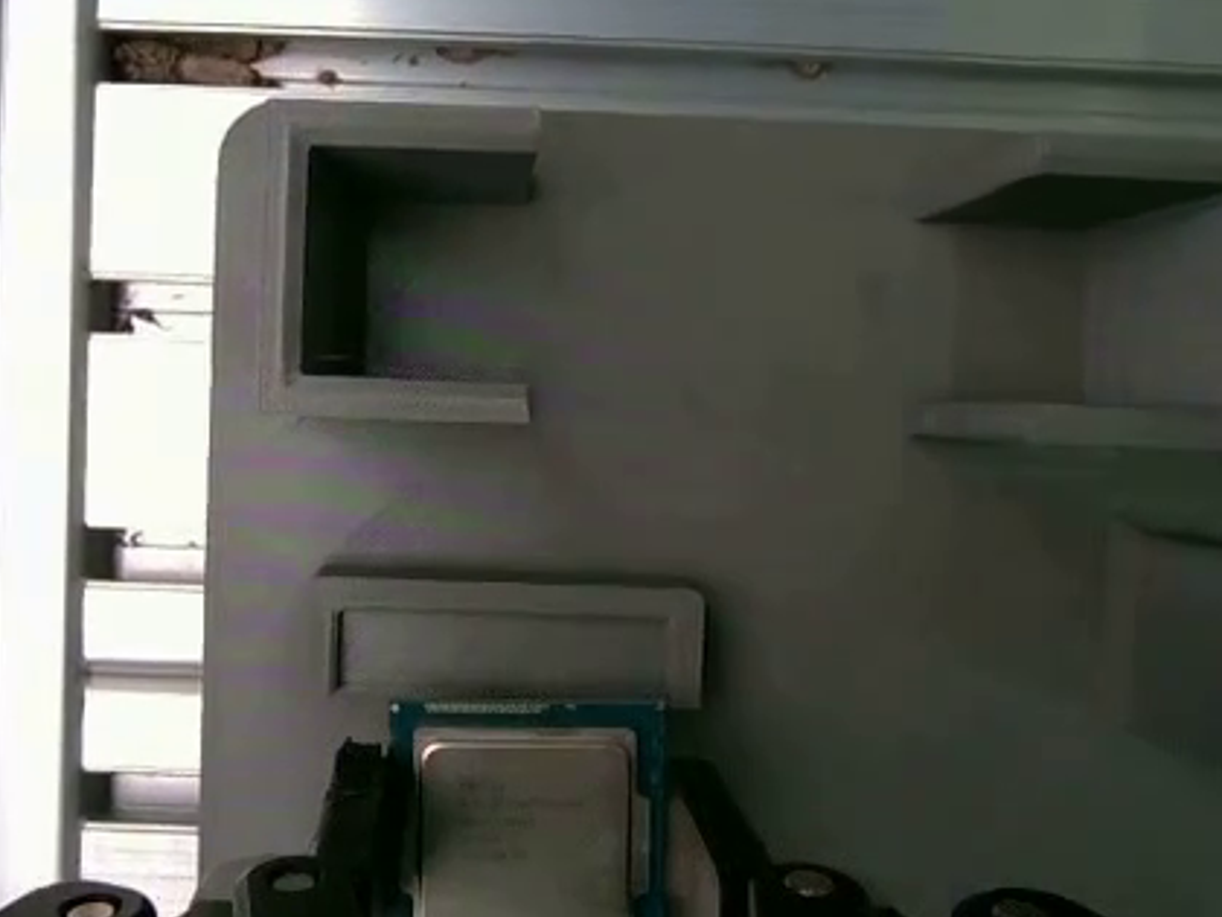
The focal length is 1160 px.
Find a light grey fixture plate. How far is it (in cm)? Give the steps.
Location: (402, 636)
Edges: (325, 634), (703, 648)
Span in pixels = sqrt((703 - 325)^2 + (648 - 634)^2) = 378 px
Real span ≈ 5.5 cm
Depth = focal length * real span / span in pixels = 1160 * 5.5 / 378 = 16.9 cm
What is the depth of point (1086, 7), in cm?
18.4
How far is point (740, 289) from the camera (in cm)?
17.7
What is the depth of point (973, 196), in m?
0.159
